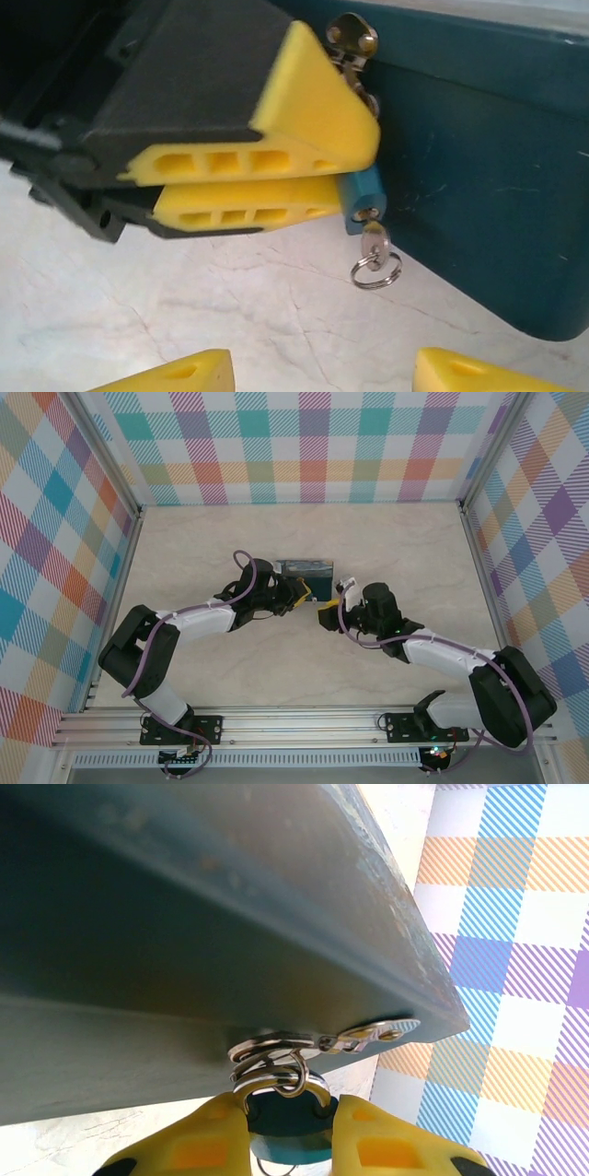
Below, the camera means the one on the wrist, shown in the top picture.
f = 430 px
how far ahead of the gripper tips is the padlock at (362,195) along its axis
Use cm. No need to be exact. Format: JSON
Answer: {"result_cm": 4}
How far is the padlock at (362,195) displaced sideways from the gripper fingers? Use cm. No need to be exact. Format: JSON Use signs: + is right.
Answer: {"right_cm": 1}
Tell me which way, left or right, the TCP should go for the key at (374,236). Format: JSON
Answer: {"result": "right"}
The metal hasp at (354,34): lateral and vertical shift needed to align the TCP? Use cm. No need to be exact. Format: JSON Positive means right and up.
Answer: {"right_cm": 1, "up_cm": 6}
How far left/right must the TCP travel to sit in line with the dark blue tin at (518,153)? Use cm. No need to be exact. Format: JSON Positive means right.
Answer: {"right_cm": 5}
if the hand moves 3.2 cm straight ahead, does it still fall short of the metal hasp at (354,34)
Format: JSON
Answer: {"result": true}
